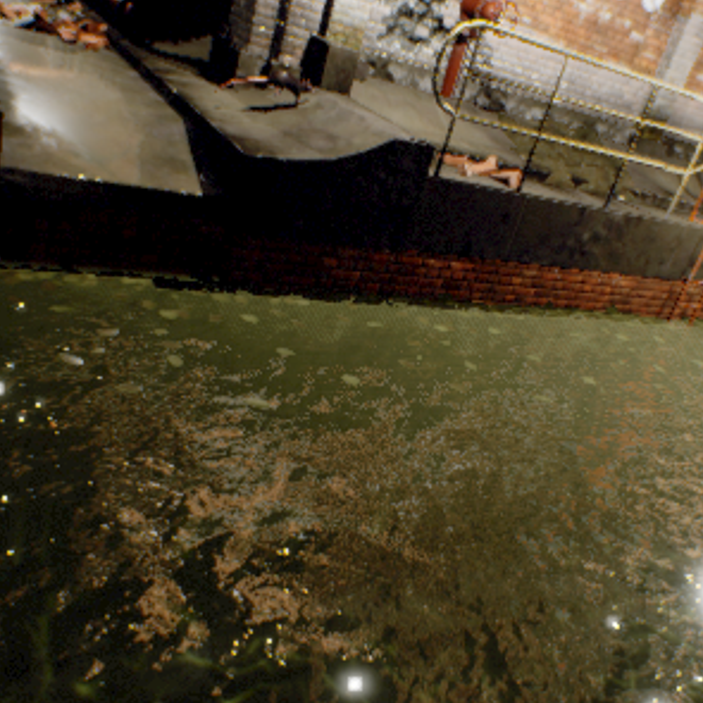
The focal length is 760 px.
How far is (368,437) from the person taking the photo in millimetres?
8153

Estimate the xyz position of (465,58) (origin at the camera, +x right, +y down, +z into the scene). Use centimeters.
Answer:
(137, -341, 902)

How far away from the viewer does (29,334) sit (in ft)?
20.4

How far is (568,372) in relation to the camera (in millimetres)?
9127

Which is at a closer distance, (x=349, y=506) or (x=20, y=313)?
(x=20, y=313)

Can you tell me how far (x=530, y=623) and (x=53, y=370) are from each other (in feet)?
20.7

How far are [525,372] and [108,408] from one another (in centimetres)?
460

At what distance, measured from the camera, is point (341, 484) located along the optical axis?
8338 mm

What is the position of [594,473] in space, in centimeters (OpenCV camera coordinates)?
(333, 168, 1016)

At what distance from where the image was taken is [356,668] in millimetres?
7927

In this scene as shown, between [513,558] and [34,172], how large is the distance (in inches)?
285

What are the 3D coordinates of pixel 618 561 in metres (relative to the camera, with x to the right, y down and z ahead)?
(3.83, 3.02, 10.58)

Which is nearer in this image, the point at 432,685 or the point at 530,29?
the point at 432,685

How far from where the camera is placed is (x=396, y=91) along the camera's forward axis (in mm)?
8514

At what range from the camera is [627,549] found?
10816mm

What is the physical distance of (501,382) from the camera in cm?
867

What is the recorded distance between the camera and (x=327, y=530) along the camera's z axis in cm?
859

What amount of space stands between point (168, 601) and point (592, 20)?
27.6 feet

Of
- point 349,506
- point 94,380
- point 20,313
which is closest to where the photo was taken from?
point 20,313

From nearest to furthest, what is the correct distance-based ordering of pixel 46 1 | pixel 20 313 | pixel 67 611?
pixel 20 313
pixel 67 611
pixel 46 1

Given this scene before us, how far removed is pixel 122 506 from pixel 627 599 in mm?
6851

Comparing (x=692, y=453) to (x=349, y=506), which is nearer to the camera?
(x=349, y=506)

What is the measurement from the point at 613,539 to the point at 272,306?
6.78 meters
